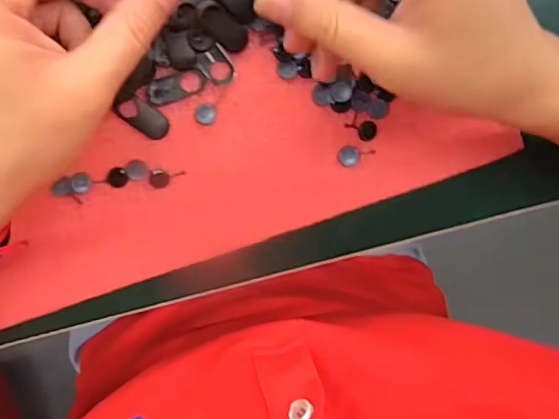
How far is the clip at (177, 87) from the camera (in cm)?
29.5
